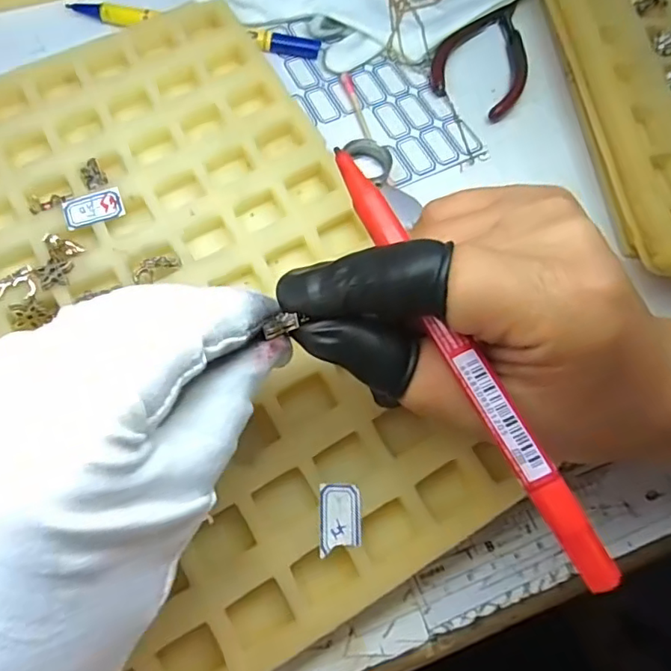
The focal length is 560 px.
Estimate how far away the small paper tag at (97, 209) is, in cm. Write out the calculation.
Opposite edges: (64, 217), (122, 201)
Real size ≈ 2.6 cm
Apparent size = √((122 − 64)² + (217 − 201)²) = 60 px
Distance = focal length × real size ÷ apparent size = 560 × 2.6 ÷ 60 = 24.3 cm
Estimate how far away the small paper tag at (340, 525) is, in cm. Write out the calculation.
Opposite edges: (326, 484), (326, 557)
Real size ≈ 2.5 cm
Apparent size = 557 − 484 = 73 px
Distance = focal length × real size ÷ apparent size = 560 × 2.5 ÷ 73 = 19.2 cm
